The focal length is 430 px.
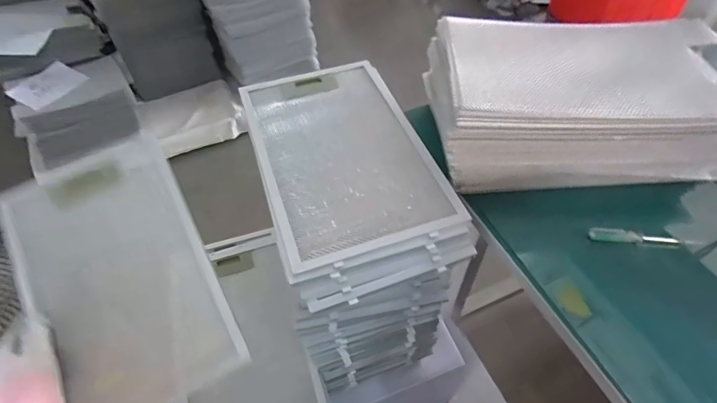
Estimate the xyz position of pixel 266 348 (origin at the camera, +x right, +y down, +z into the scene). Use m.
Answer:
(-0.163, 0.261, 0.757)

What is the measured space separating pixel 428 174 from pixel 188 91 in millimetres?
1664

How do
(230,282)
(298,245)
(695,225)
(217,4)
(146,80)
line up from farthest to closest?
(146,80) → (217,4) → (230,282) → (695,225) → (298,245)

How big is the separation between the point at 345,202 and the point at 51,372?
353 millimetres

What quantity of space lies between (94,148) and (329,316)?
1.412 metres

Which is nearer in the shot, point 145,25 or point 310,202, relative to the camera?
point 310,202

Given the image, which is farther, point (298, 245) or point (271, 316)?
point (271, 316)

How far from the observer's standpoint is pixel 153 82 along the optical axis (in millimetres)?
1808

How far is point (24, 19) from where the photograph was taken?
1.542 metres

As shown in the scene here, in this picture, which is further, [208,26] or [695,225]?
[208,26]

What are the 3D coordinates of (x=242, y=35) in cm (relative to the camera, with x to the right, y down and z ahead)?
(-46.4, -66.4, 170.4)

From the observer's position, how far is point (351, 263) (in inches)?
17.72

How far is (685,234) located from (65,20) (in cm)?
197.5

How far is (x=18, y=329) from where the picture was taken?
0.469 meters

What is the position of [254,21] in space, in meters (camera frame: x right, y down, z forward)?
(-0.410, -0.712, 1.685)

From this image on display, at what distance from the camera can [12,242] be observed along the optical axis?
20.64 inches

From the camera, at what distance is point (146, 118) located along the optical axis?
5.509ft

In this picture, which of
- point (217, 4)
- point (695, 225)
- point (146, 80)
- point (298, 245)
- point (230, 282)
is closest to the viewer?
point (298, 245)

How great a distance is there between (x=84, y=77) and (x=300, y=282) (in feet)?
5.378

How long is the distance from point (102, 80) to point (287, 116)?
1432mm

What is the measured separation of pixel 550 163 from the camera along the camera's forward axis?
1.707ft

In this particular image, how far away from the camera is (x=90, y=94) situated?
163.2 cm

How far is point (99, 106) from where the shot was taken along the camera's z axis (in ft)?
5.096
